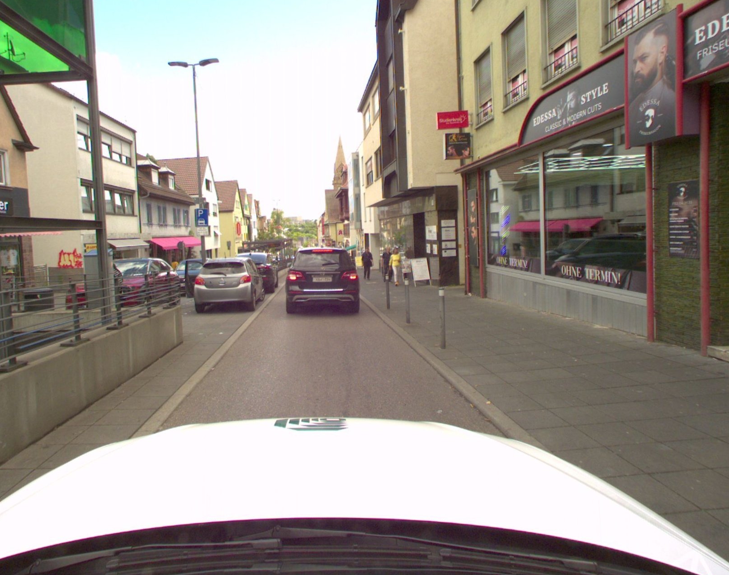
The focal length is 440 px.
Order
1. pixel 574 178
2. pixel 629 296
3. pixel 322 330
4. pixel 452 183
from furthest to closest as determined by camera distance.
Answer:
1. pixel 452 183
2. pixel 574 178
3. pixel 322 330
4. pixel 629 296

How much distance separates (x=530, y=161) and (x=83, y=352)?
1001 centimetres

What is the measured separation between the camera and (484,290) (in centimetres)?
1251

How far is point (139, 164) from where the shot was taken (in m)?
32.4

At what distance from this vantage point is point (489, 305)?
35.7 feet

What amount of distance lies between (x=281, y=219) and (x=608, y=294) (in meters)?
48.3

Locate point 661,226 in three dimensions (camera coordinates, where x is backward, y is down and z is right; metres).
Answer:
(-6.38, -0.83, 3.85)

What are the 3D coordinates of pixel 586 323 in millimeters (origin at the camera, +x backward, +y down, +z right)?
(-7980, 563, 3602)

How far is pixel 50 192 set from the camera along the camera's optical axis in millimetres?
21004

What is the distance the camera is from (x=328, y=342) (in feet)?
25.0

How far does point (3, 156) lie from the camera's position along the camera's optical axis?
1563cm

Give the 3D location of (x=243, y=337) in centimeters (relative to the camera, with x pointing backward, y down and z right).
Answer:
(-804, 91, -231)

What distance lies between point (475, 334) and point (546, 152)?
4.17 meters

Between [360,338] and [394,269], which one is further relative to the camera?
[394,269]

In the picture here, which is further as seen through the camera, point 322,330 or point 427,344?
point 322,330

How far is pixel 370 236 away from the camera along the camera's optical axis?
35031 millimetres

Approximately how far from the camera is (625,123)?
617 centimetres

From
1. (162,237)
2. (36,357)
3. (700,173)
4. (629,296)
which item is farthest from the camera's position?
(162,237)

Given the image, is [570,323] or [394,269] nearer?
[570,323]

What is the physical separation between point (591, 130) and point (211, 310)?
9395 mm

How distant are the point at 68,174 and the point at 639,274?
24798 mm

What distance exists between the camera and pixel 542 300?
9575mm

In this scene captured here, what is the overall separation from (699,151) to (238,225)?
64737 mm
